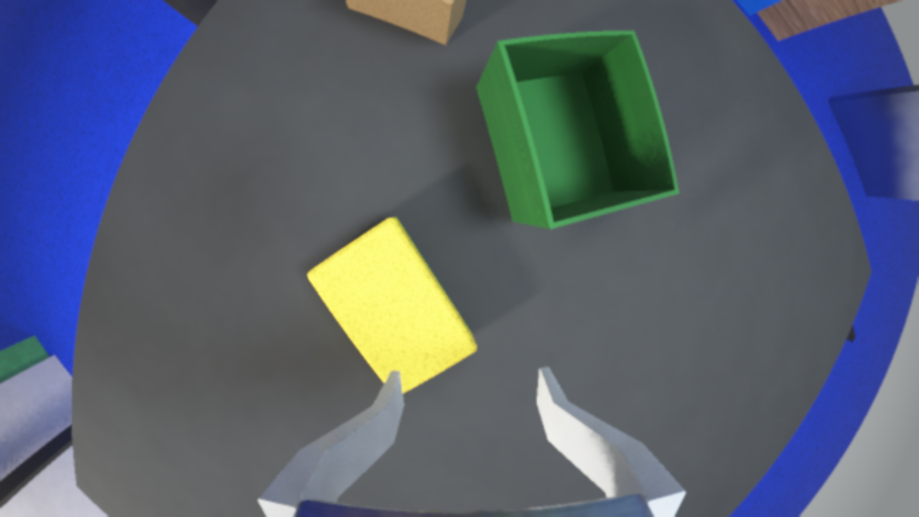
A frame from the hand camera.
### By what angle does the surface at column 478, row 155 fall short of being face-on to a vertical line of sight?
0°

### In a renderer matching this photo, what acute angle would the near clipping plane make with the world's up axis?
80°

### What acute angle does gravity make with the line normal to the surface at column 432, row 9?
90°

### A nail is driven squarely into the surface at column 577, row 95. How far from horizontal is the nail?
90°

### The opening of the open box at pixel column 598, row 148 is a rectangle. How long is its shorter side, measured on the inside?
7.3cm

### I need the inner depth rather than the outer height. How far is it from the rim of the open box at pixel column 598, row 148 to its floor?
6.8cm

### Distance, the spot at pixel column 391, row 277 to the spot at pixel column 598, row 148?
15.9cm

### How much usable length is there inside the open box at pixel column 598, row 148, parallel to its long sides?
8.6cm

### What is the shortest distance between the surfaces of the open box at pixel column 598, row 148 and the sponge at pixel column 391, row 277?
6.0cm

